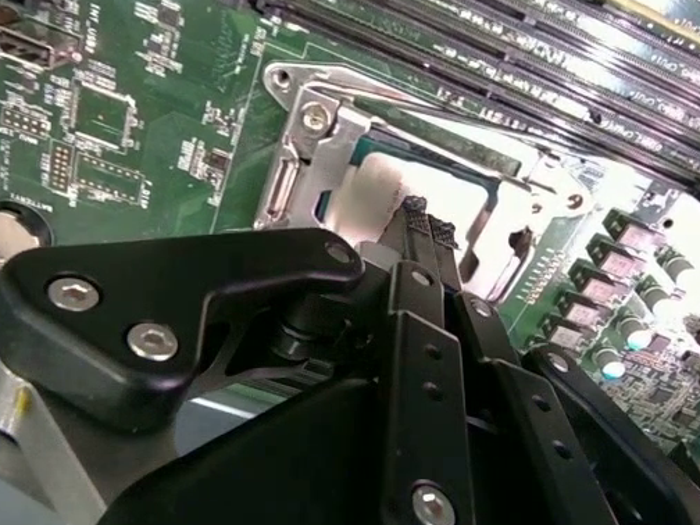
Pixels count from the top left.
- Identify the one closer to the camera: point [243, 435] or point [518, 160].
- point [243, 435]
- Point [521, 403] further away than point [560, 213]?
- no
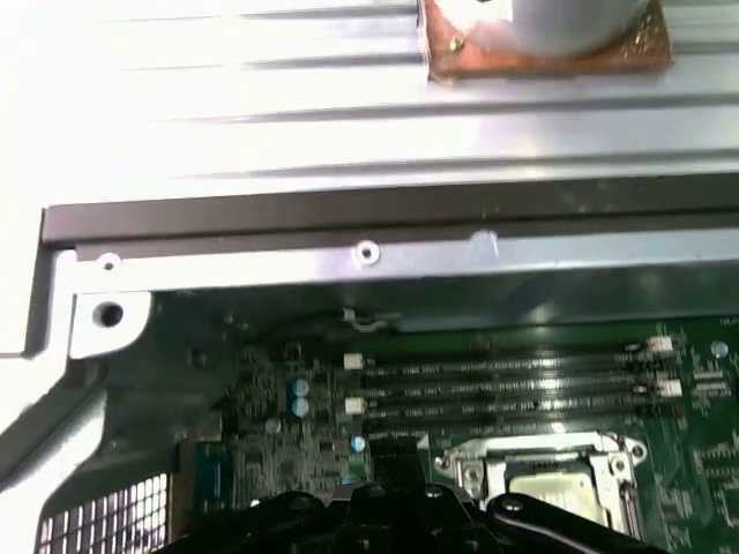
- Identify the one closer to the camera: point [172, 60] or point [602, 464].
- point [602, 464]
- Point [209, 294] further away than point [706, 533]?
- no
